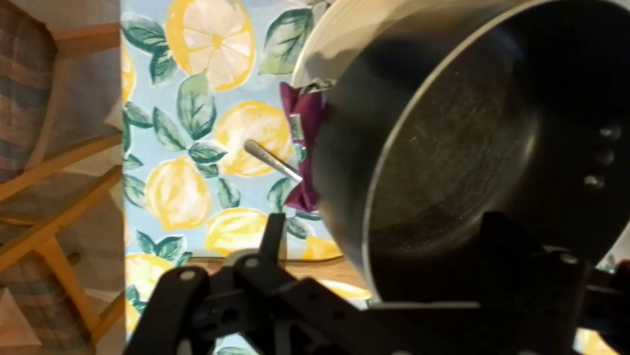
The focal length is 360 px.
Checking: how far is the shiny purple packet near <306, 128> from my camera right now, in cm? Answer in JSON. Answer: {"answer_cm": 21.4}
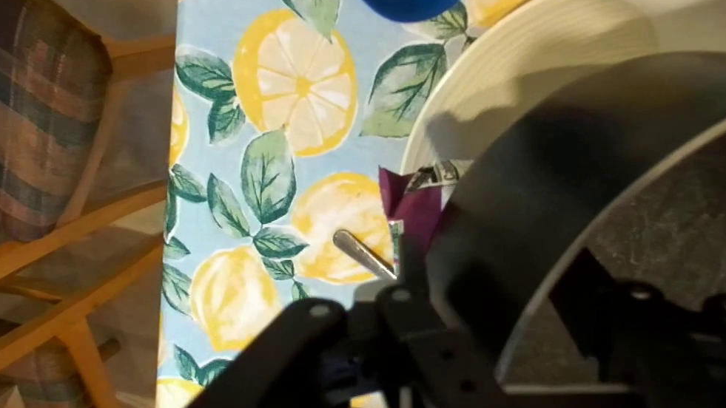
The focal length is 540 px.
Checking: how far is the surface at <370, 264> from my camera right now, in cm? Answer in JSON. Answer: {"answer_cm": 31.5}
